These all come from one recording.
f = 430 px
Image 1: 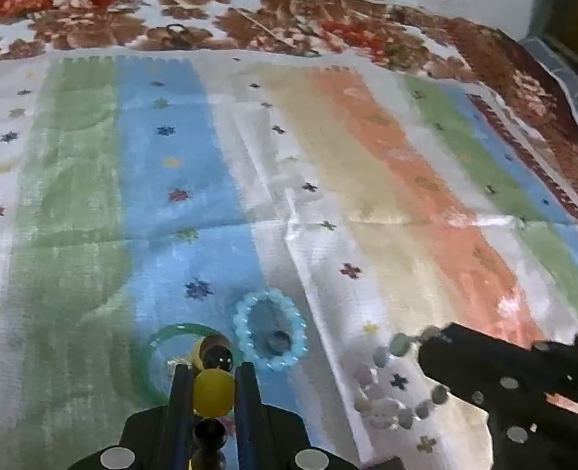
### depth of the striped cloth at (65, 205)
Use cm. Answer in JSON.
{"answer_cm": 37.1}

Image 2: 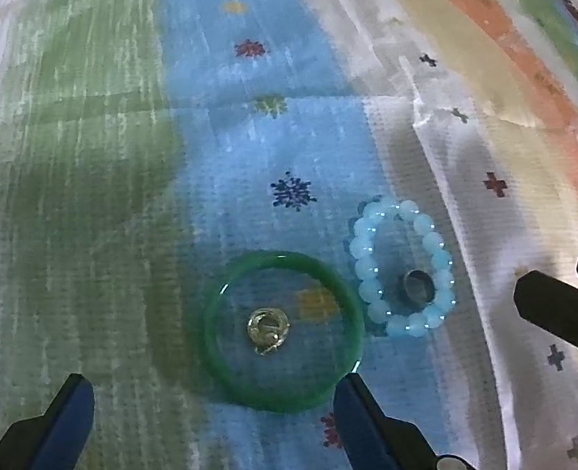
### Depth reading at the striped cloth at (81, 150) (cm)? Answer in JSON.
{"answer_cm": 20.2}

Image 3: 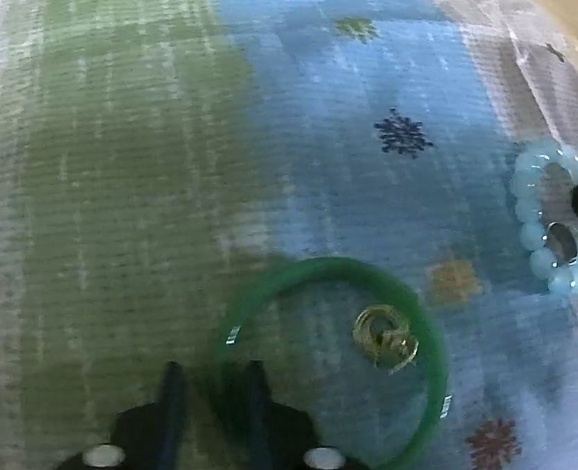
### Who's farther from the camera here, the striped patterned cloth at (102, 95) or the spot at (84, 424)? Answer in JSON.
{"answer": "striped patterned cloth at (102, 95)"}

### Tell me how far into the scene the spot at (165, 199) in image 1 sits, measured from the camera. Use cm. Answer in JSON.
{"answer_cm": 40.8}

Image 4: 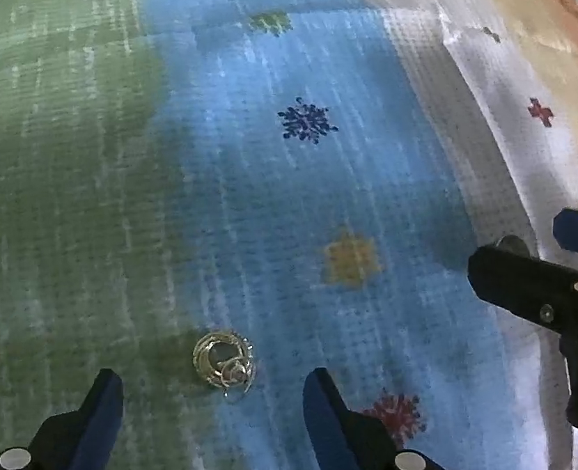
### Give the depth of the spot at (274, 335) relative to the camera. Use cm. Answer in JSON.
{"answer_cm": 13.5}

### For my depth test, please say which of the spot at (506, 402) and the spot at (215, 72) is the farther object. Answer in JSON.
{"answer": "spot at (215, 72)"}

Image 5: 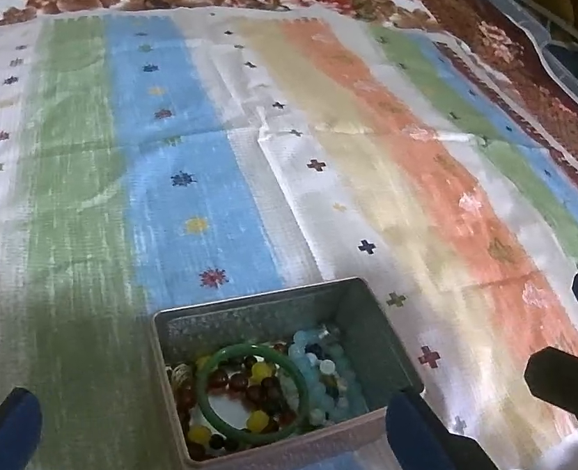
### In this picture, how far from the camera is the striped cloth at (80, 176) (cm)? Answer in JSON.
{"answer_cm": 37.0}

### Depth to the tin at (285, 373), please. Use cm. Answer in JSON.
{"answer_cm": 28.0}

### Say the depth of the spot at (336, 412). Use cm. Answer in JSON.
{"answer_cm": 26.9}

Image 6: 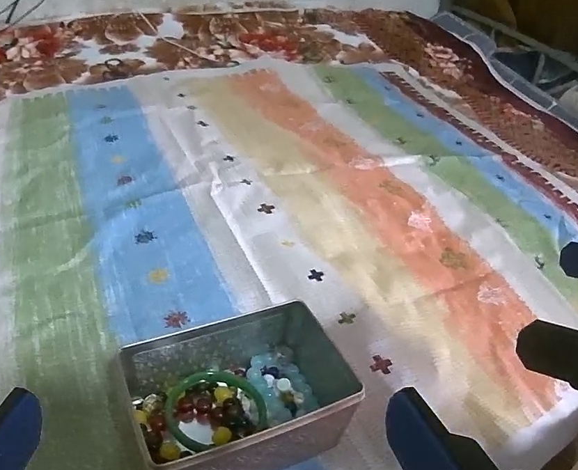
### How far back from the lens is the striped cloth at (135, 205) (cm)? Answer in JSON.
{"answer_cm": 46.9}

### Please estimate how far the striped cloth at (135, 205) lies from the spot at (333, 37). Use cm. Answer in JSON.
{"answer_cm": 81.4}

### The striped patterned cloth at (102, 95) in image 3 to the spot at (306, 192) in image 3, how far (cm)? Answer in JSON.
{"answer_cm": 8.5}

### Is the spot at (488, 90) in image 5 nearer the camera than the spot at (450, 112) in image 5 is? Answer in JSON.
{"answer": false}

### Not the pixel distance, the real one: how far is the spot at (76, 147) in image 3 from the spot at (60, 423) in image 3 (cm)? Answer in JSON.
{"answer_cm": 9.2}

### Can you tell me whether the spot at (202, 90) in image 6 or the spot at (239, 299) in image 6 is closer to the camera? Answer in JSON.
{"answer": "spot at (239, 299) in image 6"}

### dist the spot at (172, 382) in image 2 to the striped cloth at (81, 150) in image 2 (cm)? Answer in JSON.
{"answer_cm": 12.9}

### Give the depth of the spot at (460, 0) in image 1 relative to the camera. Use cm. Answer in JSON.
{"answer_cm": 102.7}

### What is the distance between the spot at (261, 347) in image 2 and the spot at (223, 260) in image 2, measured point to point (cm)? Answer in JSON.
{"answer_cm": 4.4}

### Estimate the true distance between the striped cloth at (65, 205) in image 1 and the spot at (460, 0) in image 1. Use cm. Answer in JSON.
{"answer_cm": 117.0}

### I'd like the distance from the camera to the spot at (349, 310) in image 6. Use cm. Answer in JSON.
{"answer_cm": 38.7}

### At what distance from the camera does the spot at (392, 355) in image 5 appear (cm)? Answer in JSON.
{"answer_cm": 25.1}

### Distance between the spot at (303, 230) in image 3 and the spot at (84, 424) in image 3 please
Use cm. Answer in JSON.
{"answer_cm": 8.8}

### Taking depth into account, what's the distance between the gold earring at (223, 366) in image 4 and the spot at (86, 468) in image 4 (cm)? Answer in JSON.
{"answer_cm": 5.9}

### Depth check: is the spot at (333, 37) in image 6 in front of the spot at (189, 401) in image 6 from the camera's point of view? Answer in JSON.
{"answer": false}

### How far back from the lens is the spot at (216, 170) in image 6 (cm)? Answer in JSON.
{"answer_cm": 54.0}

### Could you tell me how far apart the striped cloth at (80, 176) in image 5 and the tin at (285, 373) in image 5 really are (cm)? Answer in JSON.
{"answer_cm": 26.3}

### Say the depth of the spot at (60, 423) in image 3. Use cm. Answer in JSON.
{"answer_cm": 9.6}

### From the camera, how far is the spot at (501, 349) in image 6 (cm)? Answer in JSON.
{"answer_cm": 38.5}

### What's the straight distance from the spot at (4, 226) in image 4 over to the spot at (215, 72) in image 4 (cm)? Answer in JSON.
{"answer_cm": 10.5}

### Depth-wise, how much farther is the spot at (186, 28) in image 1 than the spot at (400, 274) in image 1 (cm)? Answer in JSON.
{"answer_cm": 29.8}

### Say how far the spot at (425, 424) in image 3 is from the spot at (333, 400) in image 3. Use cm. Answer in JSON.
{"answer_cm": 3.1}

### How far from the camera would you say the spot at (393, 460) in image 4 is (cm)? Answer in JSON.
{"answer_cm": 7.7}

